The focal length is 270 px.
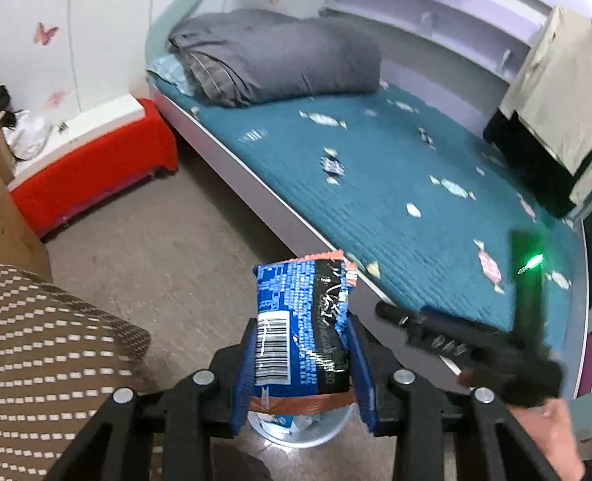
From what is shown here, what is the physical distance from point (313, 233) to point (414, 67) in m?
1.323

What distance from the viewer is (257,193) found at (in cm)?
73.3

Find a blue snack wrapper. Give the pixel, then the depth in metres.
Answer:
(302, 328), 0.106 metres

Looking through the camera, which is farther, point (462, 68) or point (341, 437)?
point (462, 68)

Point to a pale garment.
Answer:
(567,92)

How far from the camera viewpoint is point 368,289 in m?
0.547

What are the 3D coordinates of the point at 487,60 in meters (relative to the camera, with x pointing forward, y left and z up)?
(0.861, -0.914, 0.893)

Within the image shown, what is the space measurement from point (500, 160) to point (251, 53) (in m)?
1.215

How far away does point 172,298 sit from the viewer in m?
0.874

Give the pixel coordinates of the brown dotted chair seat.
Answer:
(27, 359)

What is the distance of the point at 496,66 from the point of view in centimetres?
83.5

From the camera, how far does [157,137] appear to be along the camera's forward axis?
104.0cm

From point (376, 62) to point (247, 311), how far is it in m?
1.243

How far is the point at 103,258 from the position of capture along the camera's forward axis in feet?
3.007

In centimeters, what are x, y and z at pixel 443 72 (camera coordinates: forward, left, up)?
(112.0, -78.4, 92.2)

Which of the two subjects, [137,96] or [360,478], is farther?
[137,96]

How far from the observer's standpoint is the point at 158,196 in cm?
116.5

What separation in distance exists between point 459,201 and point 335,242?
466 mm

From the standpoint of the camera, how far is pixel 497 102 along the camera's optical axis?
0.965 m

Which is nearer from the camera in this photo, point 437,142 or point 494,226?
point 494,226

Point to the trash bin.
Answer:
[300, 430]
